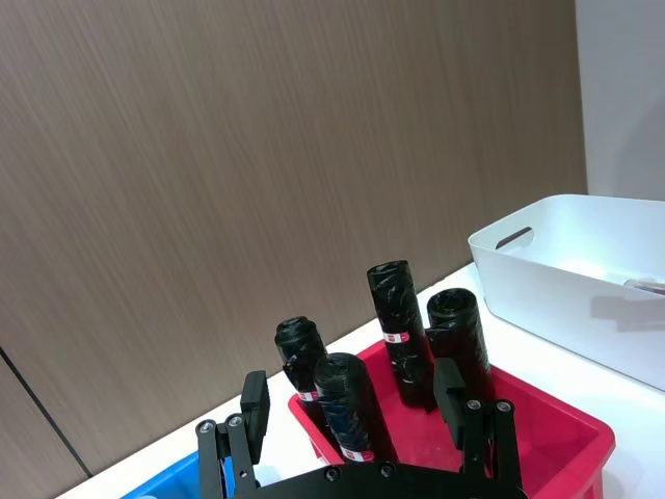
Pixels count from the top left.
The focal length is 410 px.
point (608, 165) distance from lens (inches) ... 31.0
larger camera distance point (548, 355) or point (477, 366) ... point (548, 355)
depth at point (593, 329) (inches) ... 16.5
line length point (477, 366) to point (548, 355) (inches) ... 7.5
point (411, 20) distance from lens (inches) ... 23.2
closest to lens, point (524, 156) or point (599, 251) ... point (599, 251)
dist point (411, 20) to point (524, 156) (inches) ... 12.8
